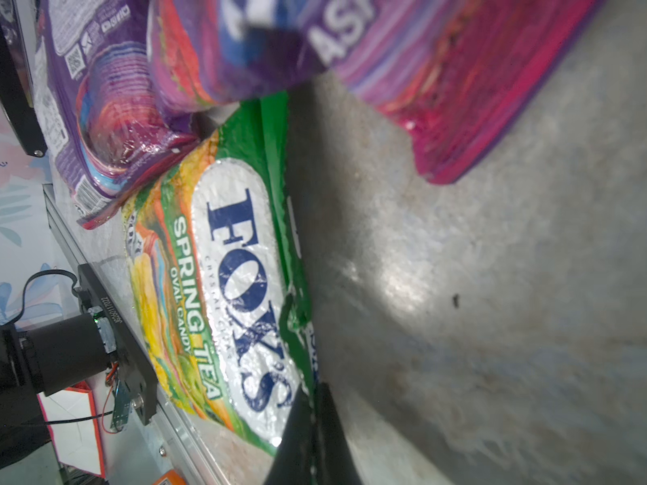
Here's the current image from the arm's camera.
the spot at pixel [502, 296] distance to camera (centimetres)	6.8
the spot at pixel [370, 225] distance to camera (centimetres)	8.7
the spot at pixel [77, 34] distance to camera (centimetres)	12.8
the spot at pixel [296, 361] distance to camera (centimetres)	8.6
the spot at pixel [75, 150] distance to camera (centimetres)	14.7
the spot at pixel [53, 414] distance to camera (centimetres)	48.3
